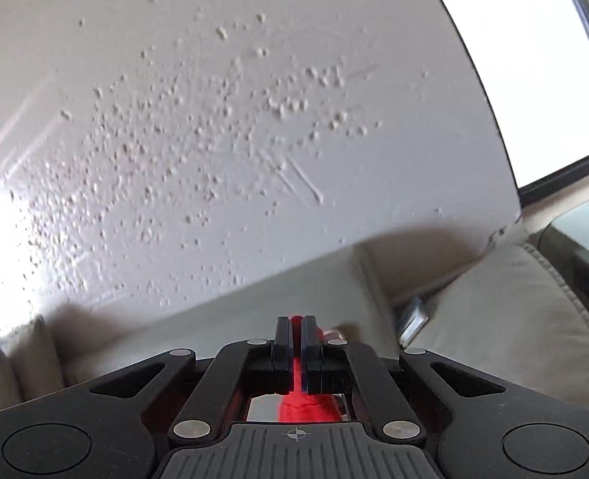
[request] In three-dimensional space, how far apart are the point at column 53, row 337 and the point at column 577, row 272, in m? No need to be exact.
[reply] 1.41 m
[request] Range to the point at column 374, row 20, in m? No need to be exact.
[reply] 0.54 m
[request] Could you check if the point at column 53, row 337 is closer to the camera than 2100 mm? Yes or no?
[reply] yes
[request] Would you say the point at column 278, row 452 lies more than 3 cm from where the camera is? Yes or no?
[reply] yes
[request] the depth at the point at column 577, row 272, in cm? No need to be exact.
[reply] 54 cm
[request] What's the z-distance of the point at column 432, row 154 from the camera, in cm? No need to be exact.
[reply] 61 cm
